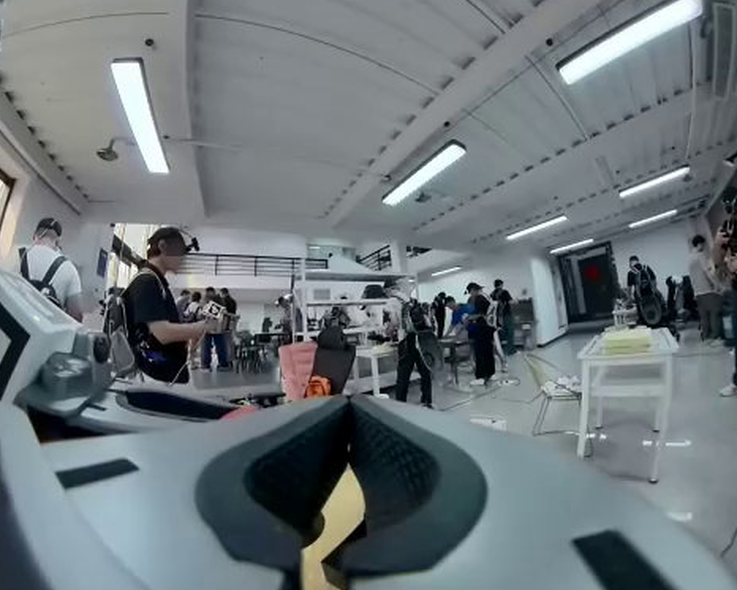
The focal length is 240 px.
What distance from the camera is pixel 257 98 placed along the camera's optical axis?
4.819 ft

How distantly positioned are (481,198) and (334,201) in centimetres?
233.1

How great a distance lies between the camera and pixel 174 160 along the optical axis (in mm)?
1872

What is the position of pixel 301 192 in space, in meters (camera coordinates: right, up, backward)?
(-0.906, 1.394, -2.992)

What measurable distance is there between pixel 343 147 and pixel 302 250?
2712 mm

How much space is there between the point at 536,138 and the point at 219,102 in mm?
3248

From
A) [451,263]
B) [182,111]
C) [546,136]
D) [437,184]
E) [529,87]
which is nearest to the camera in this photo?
[182,111]

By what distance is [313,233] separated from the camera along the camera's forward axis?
3723 millimetres

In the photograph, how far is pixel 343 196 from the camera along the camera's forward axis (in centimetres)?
319.9

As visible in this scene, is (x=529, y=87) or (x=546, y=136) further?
(x=546, y=136)

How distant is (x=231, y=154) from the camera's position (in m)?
2.048

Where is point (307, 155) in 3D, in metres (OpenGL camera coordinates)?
(-0.651, 1.509, -2.299)

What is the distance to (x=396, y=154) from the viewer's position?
221.6 centimetres

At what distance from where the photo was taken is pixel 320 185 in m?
2.910

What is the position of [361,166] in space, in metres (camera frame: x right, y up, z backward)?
(-0.073, 1.511, -2.597)

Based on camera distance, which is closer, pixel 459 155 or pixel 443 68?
pixel 443 68

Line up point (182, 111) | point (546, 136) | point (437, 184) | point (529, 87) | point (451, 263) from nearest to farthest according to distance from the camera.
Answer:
1. point (182, 111)
2. point (529, 87)
3. point (546, 136)
4. point (437, 184)
5. point (451, 263)

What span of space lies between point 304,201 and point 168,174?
6.032ft

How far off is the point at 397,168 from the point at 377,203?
86.2 centimetres

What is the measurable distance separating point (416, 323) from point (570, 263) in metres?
4.966

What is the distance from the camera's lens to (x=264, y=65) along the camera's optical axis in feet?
3.905

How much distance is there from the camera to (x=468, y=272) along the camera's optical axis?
505.3cm

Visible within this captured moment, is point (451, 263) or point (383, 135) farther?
point (451, 263)
